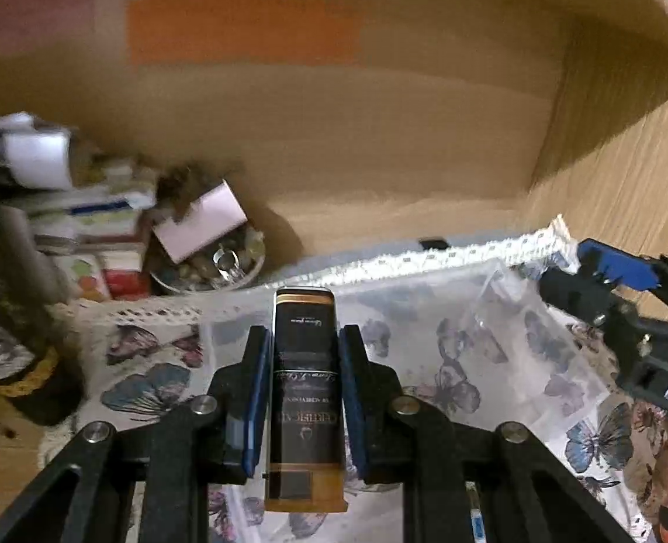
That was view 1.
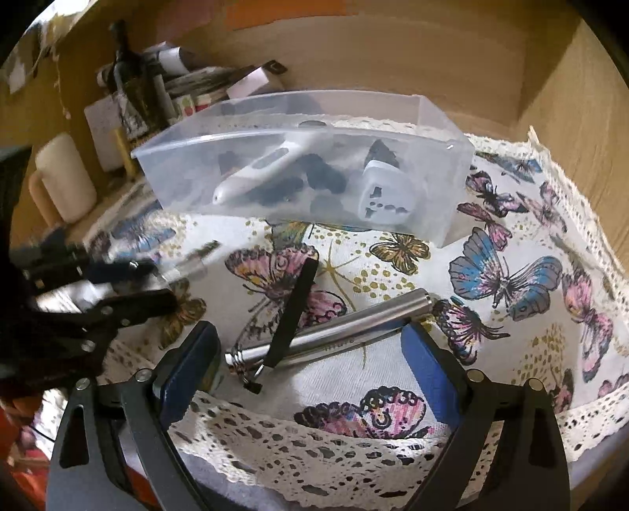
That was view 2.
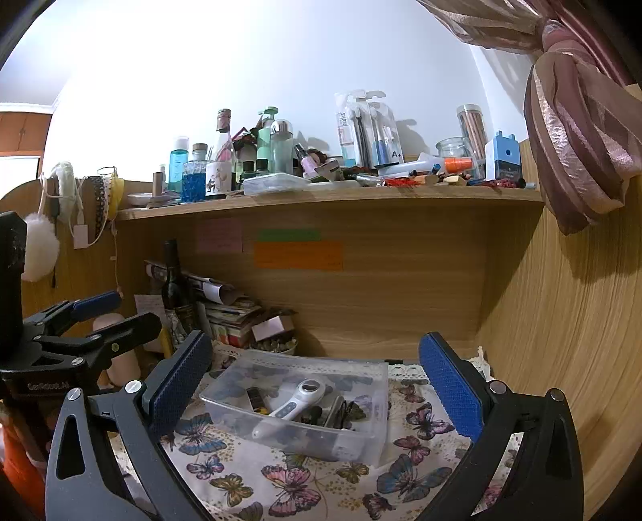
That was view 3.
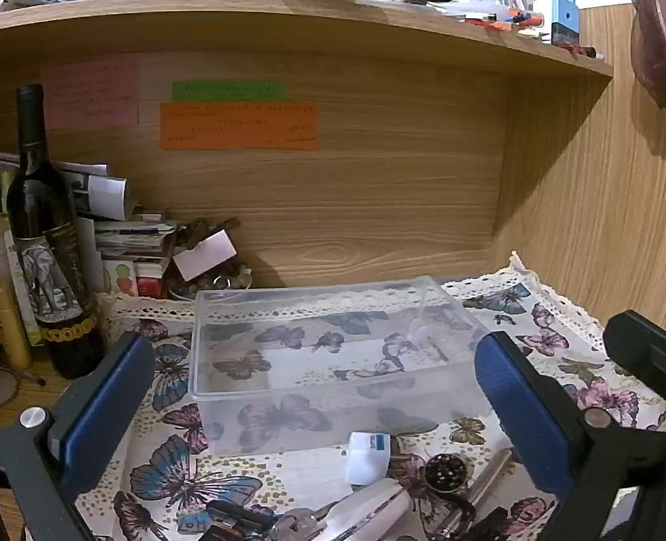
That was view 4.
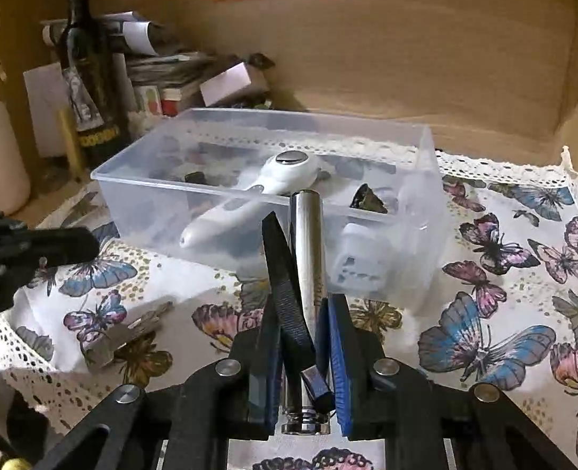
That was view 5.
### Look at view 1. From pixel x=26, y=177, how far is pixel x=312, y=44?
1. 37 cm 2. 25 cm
2

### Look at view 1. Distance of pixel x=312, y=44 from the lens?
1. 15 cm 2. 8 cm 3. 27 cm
3

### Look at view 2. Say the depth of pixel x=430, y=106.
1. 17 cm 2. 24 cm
1

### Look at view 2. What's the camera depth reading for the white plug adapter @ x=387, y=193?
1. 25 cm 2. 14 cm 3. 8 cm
2

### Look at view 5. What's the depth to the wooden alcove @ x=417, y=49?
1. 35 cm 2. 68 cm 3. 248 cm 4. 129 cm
1

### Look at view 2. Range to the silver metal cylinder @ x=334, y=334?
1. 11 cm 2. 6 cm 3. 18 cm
1

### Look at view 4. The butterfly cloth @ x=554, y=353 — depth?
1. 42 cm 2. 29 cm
1

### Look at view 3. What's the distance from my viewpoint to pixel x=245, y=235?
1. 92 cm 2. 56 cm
2

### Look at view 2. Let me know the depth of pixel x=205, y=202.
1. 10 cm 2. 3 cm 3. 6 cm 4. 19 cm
4

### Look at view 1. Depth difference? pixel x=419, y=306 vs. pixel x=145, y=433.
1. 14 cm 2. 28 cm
2

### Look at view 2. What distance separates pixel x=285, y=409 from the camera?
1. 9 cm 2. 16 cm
1

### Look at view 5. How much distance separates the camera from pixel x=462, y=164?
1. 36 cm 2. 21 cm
1

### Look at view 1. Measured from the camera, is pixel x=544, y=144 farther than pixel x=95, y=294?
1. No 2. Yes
2

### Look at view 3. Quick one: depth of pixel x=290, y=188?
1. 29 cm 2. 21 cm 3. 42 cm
1

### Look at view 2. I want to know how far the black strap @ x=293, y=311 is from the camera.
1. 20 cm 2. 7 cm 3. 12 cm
3

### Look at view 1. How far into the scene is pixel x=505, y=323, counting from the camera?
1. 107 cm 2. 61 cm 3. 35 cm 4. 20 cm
3

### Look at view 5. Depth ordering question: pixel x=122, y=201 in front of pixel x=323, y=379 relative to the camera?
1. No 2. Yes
1

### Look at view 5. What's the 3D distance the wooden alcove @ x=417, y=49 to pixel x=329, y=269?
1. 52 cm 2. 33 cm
2

